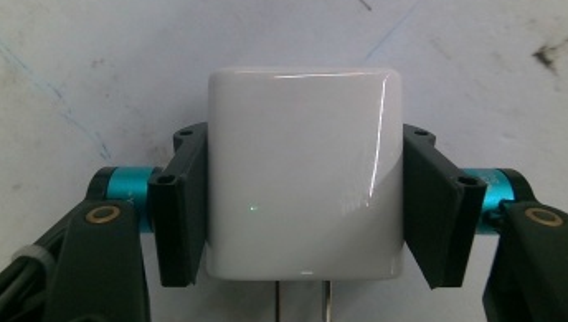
The distance from the camera to the white plug adapter at column 302, row 172 comes out to 7.2 cm.
From the viewpoint of this photo, the surface at column 215, row 317 is 10.9 cm away.
The distance from the camera to the surface at column 504, row 28 is 11.4 cm.
In this image, the depth of the surface at column 492, row 131 is roughly 11.3 cm.
From the viewpoint of this photo, the surface at column 286, row 55 is 11.2 cm away.
The vector from the white plug adapter at column 302, row 172 to the surface at column 326, row 50 has a length of 5.6 cm.
The range from the camera to the surface at column 50, row 25 is 11.0 cm.
Along the camera's viewing axis, the surface at column 413, row 303 is 11.1 cm out.
